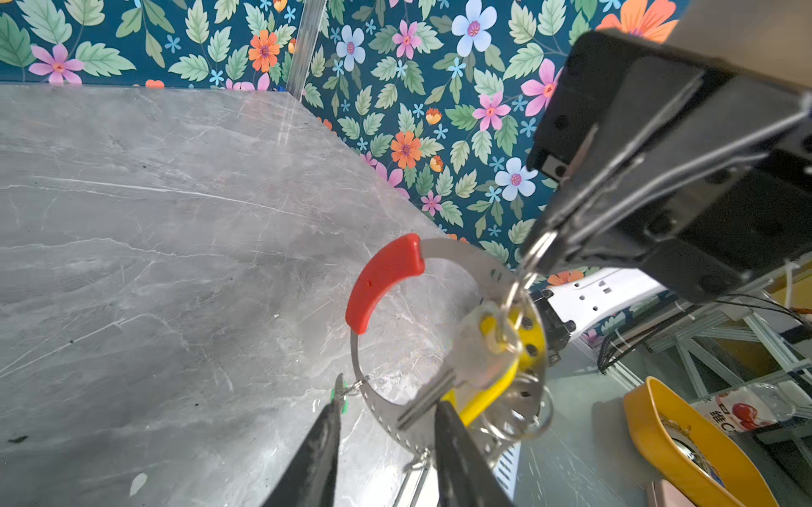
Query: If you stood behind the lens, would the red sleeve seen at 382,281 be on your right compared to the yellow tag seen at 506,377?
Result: no
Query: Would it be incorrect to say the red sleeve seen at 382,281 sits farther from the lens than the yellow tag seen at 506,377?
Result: no
